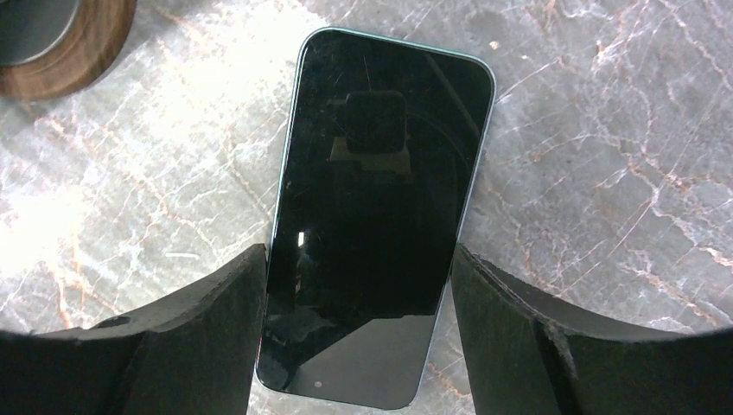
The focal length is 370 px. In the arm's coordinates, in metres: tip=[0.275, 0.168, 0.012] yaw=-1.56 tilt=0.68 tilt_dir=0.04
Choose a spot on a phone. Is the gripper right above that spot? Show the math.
Phone: pixel (392, 97)
Where the gripper would land: (360, 250)
Offset right in the image: about 0.012 m
Offset up in the image: about 0.059 m
Image right, in the arm's axes = (cos(yaw), sin(yaw)) = (cos(-1.56), sin(-1.56)) = (0.011, -1.000)
Image up, in the arm's axes = (-sin(yaw), cos(yaw)) = (1.000, 0.011)
Move = offset right * image right + offset up * image up = 0.012 * (0.011, -1.000) + 0.059 * (1.000, 0.011) = (0.059, -0.011) m
New position = tip + move = (0.275, 0.168) + (0.059, -0.011) = (0.334, 0.157) m
Distance to move = sqrt(0.059^2 + (-0.011)^2) = 0.060 m
Lined up (within 0.02 m)? 0.060 >= 0.02, so no
